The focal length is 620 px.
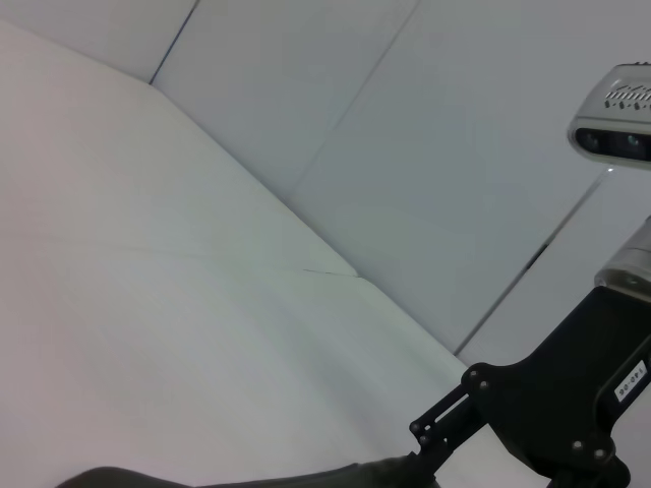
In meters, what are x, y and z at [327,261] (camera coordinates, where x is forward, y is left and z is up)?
(0.834, -0.012, -0.019)

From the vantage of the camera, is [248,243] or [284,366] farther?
[248,243]

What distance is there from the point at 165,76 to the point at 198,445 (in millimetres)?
859

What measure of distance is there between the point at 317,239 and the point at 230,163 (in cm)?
19.4

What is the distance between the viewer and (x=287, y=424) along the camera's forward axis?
428 millimetres

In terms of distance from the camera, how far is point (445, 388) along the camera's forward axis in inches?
27.17

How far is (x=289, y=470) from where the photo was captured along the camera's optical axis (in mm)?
384

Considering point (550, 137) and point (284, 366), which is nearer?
point (284, 366)

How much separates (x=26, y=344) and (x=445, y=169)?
62.4 cm

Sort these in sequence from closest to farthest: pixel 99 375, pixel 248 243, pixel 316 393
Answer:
pixel 99 375, pixel 316 393, pixel 248 243

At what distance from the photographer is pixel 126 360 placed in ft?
1.24

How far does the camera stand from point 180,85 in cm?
106.4

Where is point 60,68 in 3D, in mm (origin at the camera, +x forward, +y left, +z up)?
(839, 346, 240)

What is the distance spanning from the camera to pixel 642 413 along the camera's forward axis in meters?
0.72

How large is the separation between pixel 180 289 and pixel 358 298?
324mm

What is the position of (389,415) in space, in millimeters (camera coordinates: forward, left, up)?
(540, -61, -146)

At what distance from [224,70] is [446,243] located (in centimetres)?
47.2

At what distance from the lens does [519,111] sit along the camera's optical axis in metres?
0.80

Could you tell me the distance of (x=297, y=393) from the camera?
47.3 cm

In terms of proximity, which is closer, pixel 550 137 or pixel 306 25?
pixel 550 137

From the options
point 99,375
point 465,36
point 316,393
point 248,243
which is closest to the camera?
point 99,375

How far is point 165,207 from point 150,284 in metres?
0.17

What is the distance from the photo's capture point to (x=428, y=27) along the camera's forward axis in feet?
2.84
